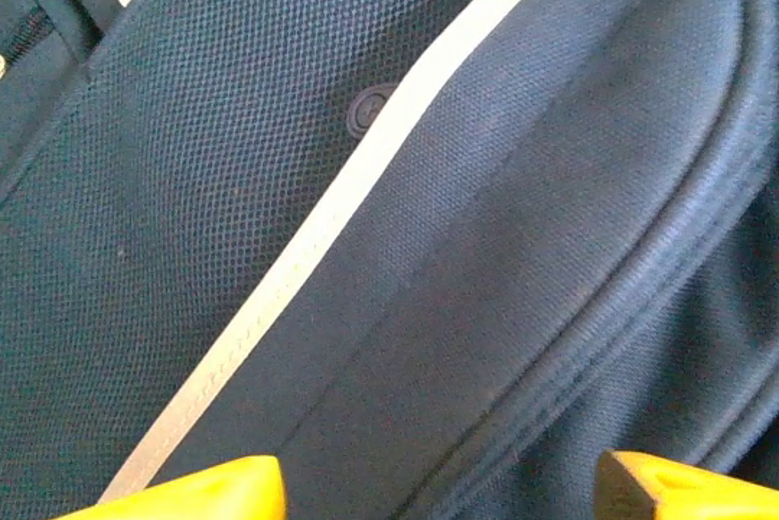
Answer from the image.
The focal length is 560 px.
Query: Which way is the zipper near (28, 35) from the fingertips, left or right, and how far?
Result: left by 136mm
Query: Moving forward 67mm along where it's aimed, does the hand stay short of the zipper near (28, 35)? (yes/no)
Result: yes
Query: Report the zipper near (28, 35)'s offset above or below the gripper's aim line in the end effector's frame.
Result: up by 62mm
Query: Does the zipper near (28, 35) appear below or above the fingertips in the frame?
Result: above
